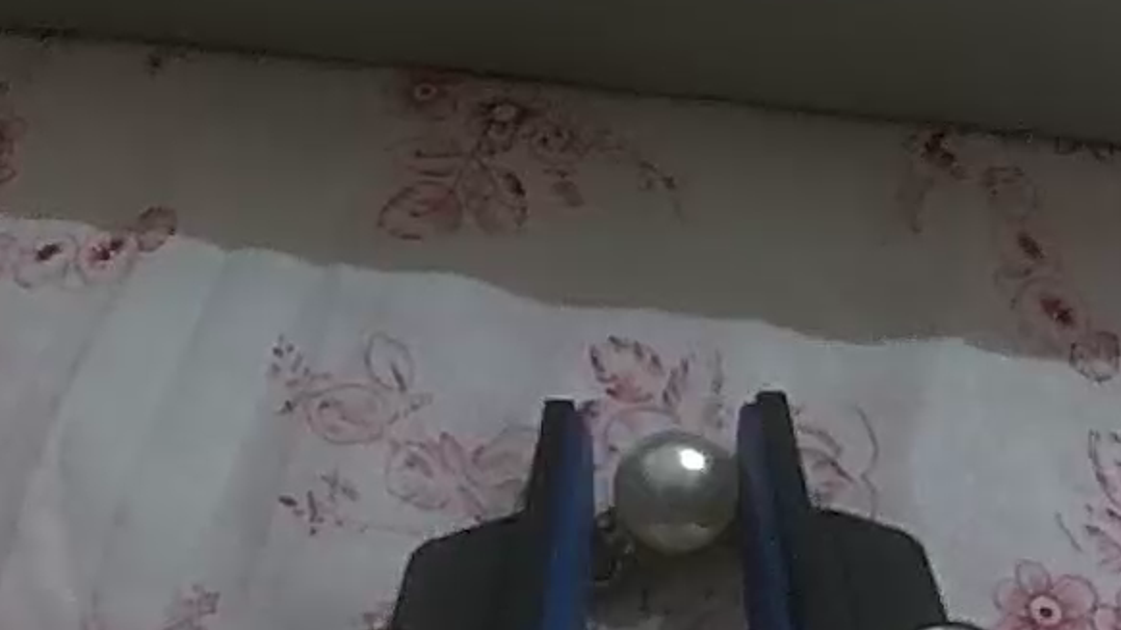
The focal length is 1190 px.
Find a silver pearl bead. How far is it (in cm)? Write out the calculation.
Pixel: (677, 496)
Endpoints: (663, 563), (684, 432)
Span in the image = √((684 - 663)² + (563 - 432)²) = 133 px
True span ≈ 1.4 cm
Distance from the camera = focal length · true span / span in the image = 1190 · 1.4 / 133 = 12.5 cm
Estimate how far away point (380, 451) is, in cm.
13.1
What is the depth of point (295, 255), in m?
0.148
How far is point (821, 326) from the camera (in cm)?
14.0
